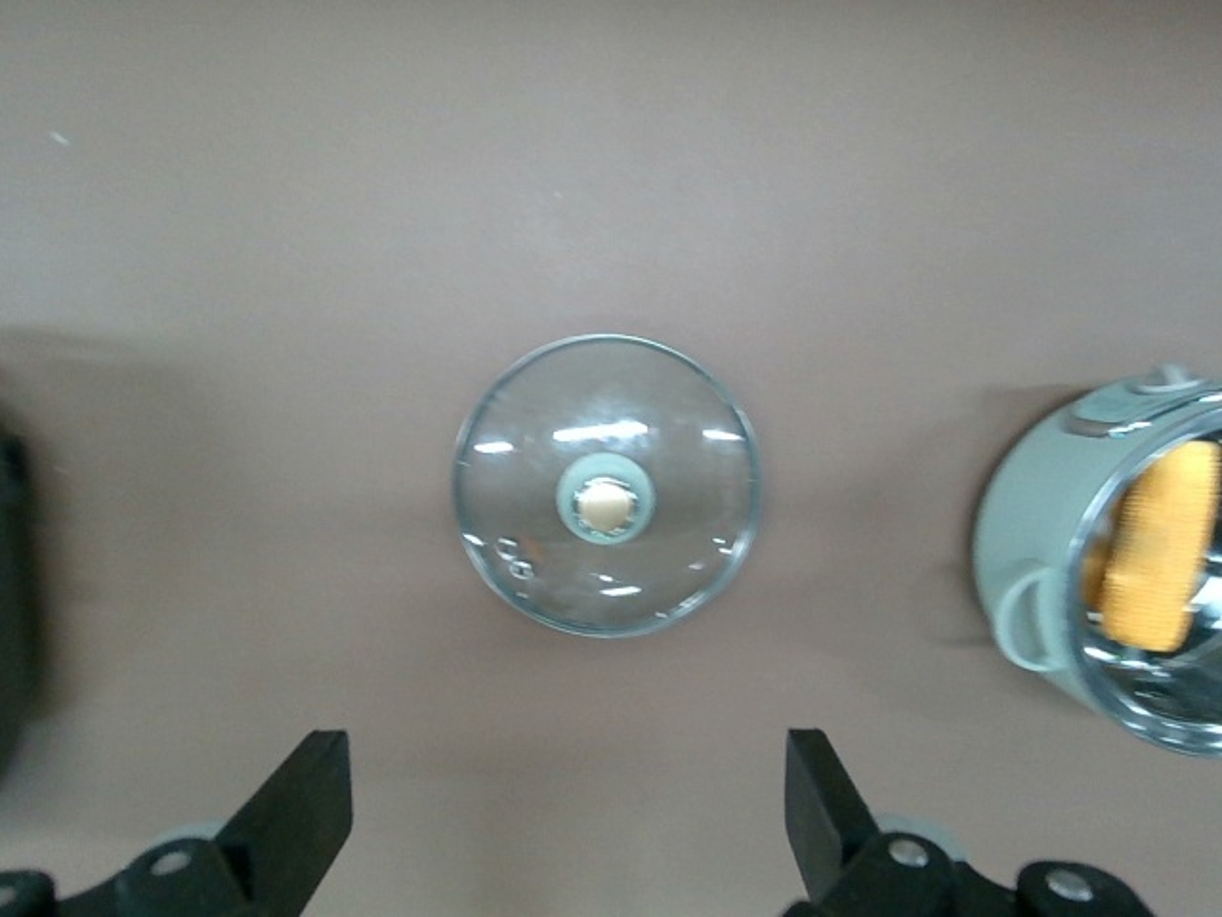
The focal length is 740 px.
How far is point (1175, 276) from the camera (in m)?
0.563
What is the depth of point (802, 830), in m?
0.144
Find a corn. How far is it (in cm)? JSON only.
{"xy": [1156, 551], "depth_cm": 50.5}
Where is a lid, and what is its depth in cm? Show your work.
Location: (606, 482)
Opposite edges: (455, 485), (758, 485)
Apparent span = 758 − 455 = 303 px
Real span ≈ 23.7 cm
Depth = focal length × real span ÷ apparent span = 740 × 23.7 ÷ 303 = 57.9 cm
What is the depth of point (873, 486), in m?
0.585
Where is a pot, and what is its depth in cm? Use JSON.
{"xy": [1024, 554], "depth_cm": 50.5}
